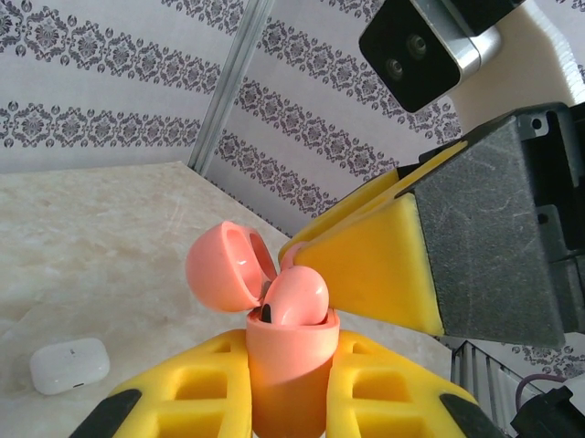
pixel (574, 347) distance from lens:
0.639 metres
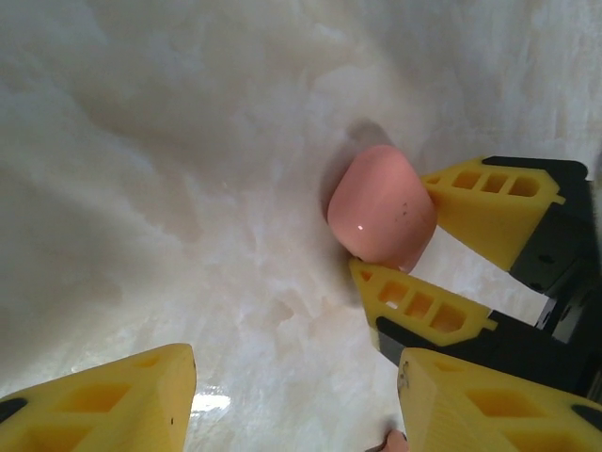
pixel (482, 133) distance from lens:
0.226 metres
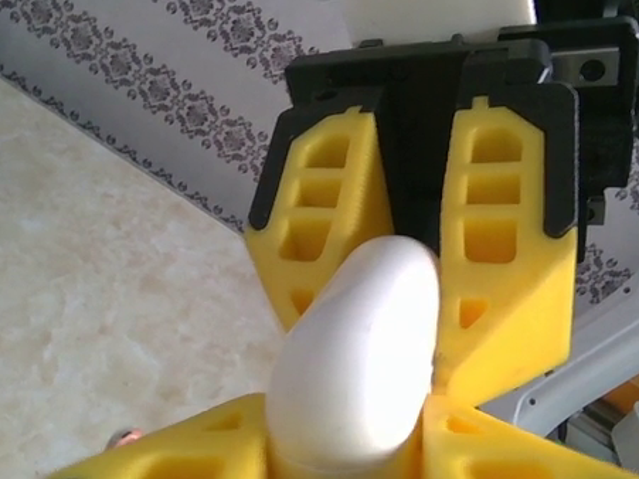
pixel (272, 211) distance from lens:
0.126 metres
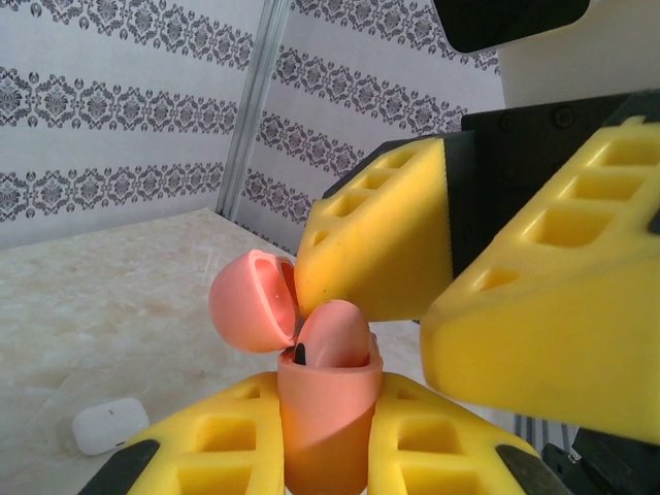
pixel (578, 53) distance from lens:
0.114 metres
